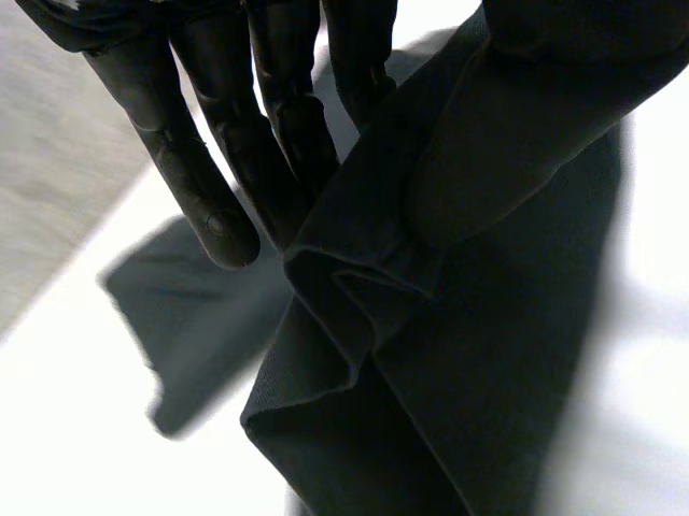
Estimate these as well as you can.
extra camera distance the point at column 13, row 339 compared to the point at column 436, row 23:
6.7 inches
extra camera distance the point at column 9, row 315 compared to the point at column 43, row 390:
7.9 inches
extra camera distance the point at column 73, row 69 compared to the point at column 151, row 414:
14.1 inches
dist the point at column 151, row 414 to the point at column 436, row 23:
18.9 inches
the point at column 25, row 332 distance from lens:
24.6 inches
direct distance the point at column 73, row 69–the point at column 25, row 332:
17.0 inches
the point at column 13, row 339 distance from the point at column 9, row 315:
1.8 inches
